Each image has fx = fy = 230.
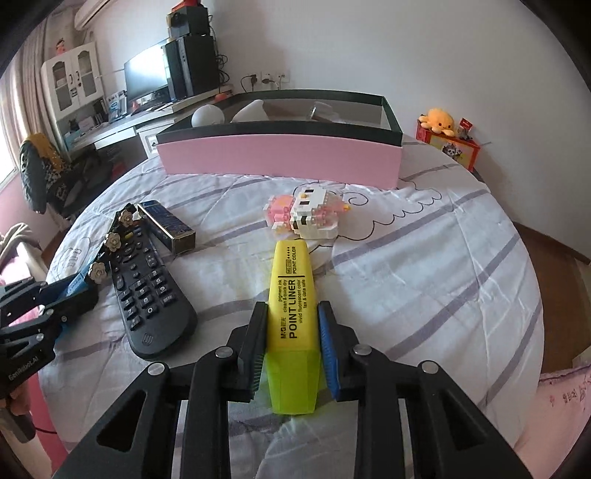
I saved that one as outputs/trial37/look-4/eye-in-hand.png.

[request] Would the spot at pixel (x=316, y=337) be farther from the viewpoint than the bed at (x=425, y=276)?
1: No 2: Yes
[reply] 1: No
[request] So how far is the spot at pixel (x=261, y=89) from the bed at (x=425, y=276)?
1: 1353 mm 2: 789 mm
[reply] 1: 1353 mm
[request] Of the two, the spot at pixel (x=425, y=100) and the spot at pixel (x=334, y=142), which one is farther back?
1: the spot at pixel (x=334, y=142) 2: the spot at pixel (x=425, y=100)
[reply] 2: the spot at pixel (x=425, y=100)
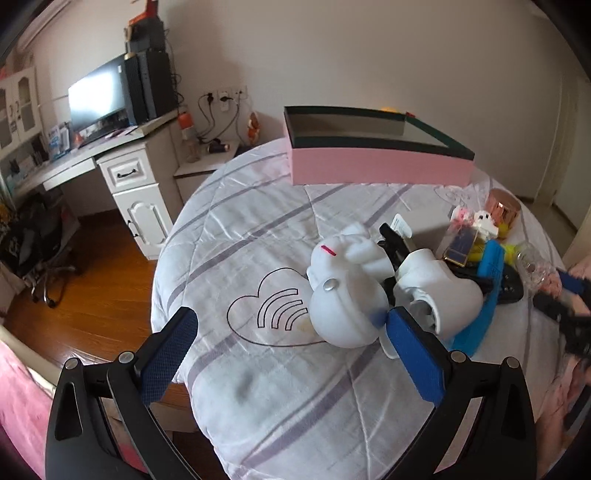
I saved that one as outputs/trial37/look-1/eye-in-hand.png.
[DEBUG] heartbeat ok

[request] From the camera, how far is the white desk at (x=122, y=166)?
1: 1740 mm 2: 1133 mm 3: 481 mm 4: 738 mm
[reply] 4: 738 mm
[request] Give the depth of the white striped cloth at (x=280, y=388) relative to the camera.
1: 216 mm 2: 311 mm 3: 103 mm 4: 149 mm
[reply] 3: 103 mm
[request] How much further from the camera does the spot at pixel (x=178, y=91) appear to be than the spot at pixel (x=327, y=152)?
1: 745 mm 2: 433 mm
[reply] 1: 745 mm
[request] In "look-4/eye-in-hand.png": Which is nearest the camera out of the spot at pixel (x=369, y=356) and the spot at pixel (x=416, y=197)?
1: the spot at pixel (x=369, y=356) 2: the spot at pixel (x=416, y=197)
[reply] 1: the spot at pixel (x=369, y=356)
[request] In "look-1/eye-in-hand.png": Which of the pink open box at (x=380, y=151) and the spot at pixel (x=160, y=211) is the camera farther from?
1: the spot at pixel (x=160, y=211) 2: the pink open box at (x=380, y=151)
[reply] 1: the spot at pixel (x=160, y=211)
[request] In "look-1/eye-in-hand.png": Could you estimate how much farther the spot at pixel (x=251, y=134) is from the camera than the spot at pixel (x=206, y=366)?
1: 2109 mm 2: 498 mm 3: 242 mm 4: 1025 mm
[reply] 4: 1025 mm
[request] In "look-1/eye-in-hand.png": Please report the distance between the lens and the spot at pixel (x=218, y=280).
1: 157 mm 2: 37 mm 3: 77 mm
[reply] 1: 157 mm
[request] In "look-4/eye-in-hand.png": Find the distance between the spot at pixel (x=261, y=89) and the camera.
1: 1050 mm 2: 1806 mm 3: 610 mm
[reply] 1: 1050 mm
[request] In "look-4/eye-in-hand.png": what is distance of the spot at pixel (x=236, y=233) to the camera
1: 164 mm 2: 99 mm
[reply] 1: 164 mm
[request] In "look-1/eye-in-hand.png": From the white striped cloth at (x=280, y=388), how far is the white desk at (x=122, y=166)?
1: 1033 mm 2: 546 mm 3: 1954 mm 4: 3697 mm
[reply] 1: 1033 mm
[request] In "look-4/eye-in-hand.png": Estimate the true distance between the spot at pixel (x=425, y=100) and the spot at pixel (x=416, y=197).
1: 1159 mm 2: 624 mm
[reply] 1: 1159 mm
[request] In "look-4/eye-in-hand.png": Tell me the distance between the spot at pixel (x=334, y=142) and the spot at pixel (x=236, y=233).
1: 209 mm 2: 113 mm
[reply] 2: 113 mm
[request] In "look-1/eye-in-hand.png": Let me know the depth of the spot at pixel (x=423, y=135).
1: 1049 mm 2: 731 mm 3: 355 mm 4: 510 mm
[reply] 3: 355 mm
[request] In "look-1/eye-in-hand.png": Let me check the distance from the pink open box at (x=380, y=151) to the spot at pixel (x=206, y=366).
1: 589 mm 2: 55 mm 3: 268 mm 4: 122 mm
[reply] 3: 268 mm
